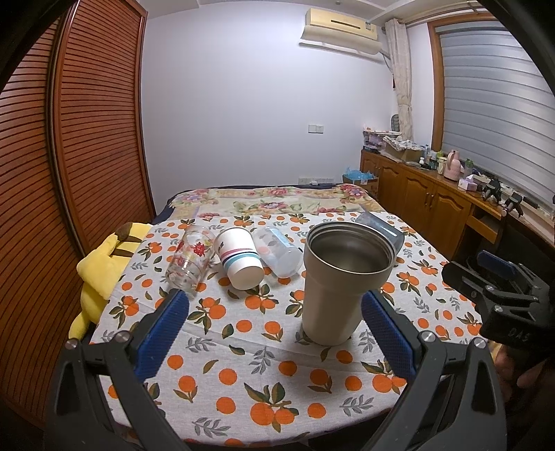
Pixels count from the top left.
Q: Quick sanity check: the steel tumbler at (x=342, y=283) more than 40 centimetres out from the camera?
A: no
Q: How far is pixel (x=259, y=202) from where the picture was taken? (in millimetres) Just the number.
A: 1321
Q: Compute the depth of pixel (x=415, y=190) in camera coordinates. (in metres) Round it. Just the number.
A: 1.47
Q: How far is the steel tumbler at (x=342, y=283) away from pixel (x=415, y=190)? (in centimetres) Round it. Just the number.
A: 175
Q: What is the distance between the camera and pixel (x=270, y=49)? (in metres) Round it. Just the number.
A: 1.59
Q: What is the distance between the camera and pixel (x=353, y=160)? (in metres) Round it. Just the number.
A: 2.33
